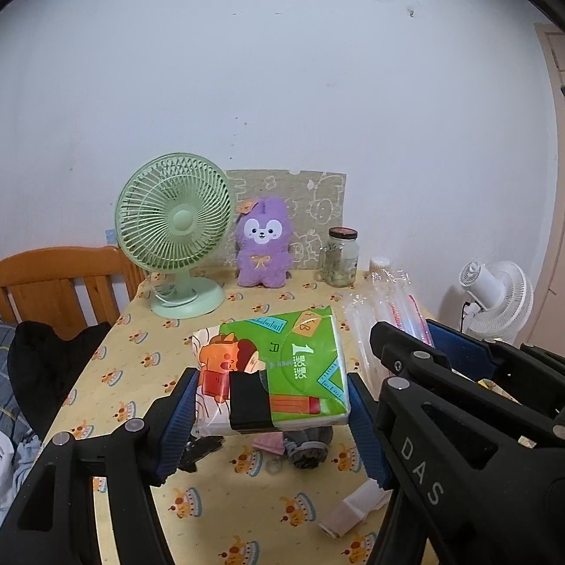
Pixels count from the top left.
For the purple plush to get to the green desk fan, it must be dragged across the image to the left.
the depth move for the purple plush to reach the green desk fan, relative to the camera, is closer
